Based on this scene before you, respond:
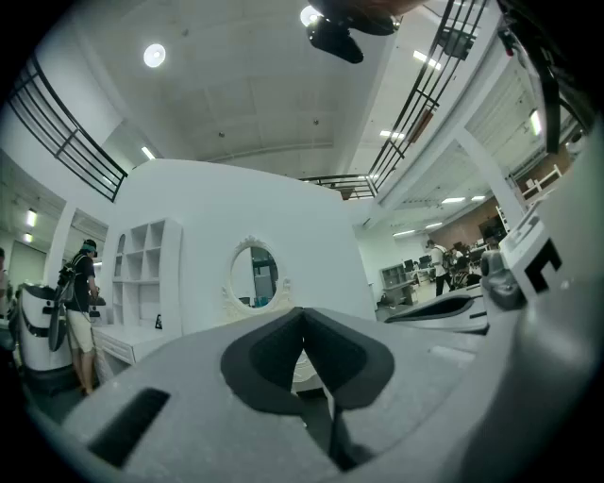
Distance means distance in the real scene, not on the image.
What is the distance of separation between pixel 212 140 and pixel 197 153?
2.337 feet

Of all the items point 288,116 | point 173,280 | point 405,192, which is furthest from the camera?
point 288,116

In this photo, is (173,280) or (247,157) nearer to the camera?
(173,280)

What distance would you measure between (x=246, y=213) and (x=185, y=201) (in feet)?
2.76

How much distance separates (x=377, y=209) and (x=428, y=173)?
1.50 m

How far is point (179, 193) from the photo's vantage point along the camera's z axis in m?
1.40

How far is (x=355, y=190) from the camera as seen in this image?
12.405ft

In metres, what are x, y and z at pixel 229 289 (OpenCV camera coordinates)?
(-0.672, 0.431, 1.173)

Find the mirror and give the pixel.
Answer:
(253, 274)

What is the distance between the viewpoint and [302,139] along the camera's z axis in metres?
3.85

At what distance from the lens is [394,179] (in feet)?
8.48

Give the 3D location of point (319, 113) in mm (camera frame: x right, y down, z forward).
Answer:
(407, -3441, 3072)

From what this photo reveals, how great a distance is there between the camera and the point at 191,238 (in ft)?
4.21

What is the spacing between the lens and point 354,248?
1401 millimetres

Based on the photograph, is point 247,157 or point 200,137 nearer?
point 200,137

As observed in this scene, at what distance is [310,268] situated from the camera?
130.6 cm

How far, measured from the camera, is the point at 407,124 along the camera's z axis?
2199 mm

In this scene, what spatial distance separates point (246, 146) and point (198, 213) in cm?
360.8
